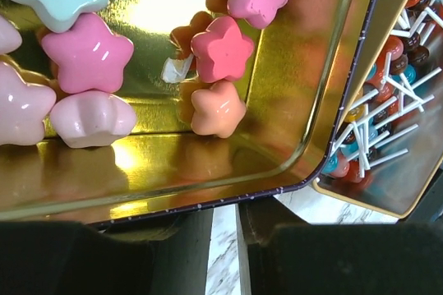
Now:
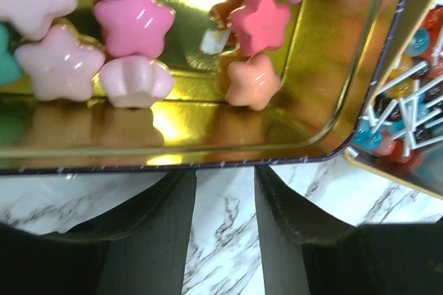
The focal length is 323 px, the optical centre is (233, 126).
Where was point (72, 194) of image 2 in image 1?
hidden
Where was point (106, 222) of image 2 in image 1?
on the gripper
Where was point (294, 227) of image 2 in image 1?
on the gripper
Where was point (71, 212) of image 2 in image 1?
hidden
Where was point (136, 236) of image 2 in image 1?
on the gripper
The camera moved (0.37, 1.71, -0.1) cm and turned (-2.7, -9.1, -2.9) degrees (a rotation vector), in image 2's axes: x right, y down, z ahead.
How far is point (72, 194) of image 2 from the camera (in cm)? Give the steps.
Match in image 1: hidden, so can't triangulate
Estimated depth ≈ 13.4 cm
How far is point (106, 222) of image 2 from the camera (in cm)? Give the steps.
Match in image 1: it moves with the camera, so can't triangulate
Estimated depth ≈ 7.7 cm
